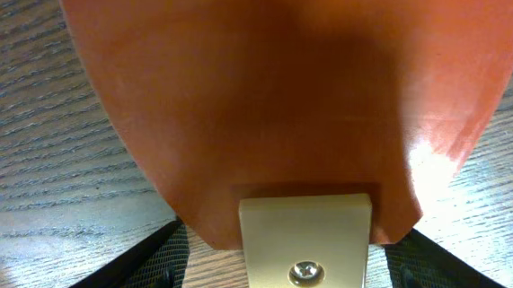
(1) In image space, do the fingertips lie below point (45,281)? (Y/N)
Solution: N
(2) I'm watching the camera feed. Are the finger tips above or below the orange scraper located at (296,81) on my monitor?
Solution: below
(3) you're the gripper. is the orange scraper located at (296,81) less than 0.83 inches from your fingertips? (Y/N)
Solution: N
